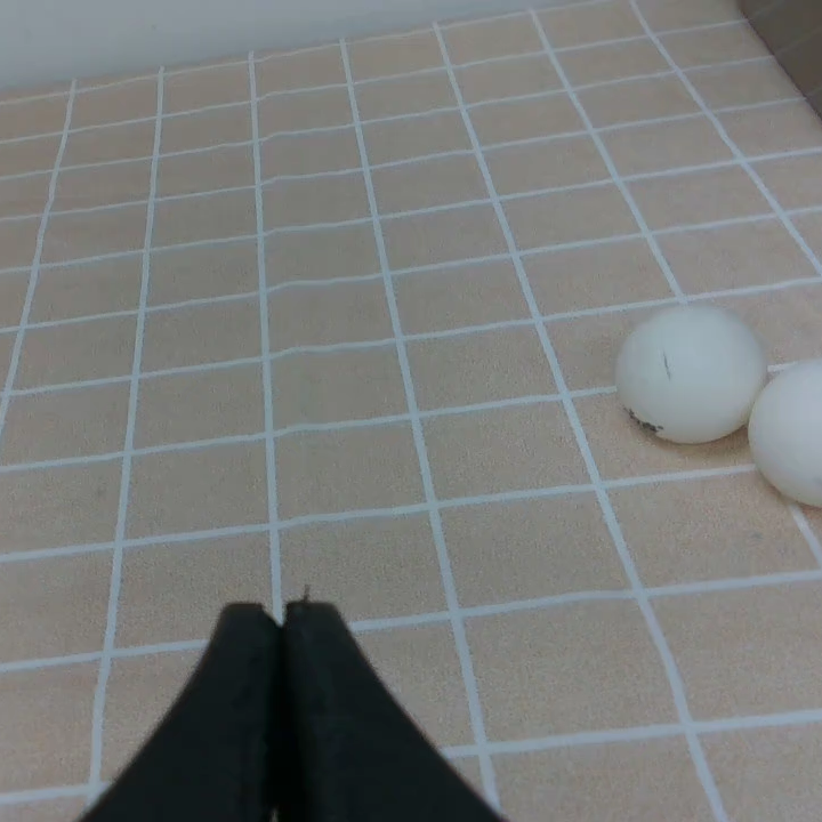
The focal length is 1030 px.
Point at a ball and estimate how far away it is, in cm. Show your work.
Location: (693, 357)
Opposite edges: (659, 437), (719, 308)
Apparent span = √((719 − 659)² + (437 − 308)²) = 142 px
Actual span ≈ 3.9 cm
Depth = focal length × actual span ÷ apparent span = 1030 × 3.9 ÷ 142 = 28.3 cm
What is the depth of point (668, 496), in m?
0.291
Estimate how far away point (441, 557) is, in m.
0.288
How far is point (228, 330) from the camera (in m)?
0.377
